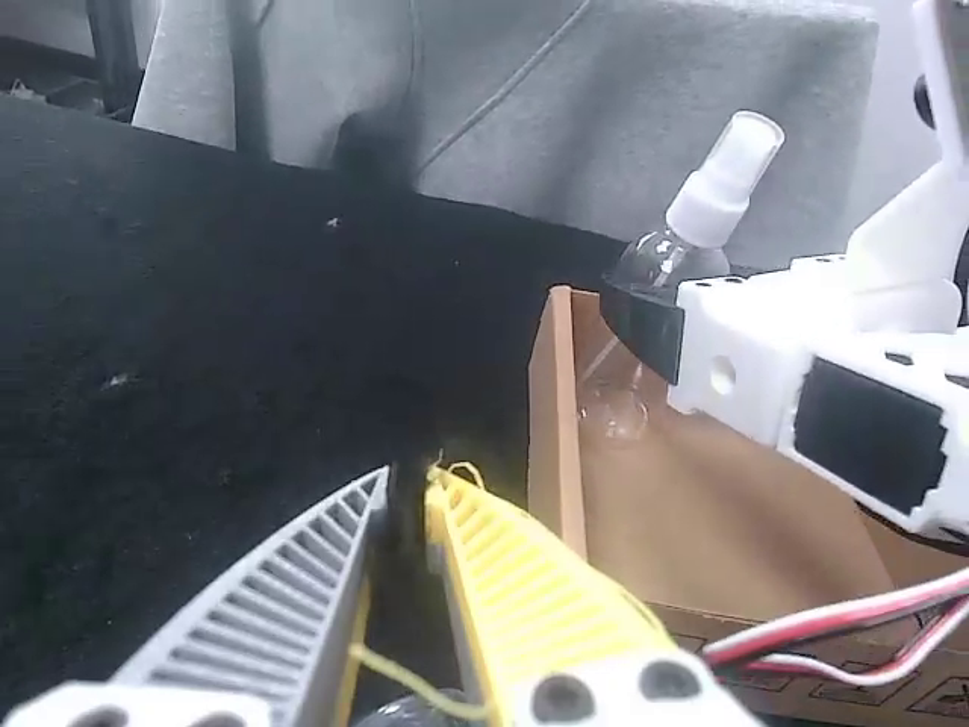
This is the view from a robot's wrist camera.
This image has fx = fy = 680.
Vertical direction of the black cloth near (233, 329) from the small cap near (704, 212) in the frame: down
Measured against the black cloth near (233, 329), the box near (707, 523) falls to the right in the image.
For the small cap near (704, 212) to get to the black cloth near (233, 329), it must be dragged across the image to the left.
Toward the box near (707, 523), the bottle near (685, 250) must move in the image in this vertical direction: down.
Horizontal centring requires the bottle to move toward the left.
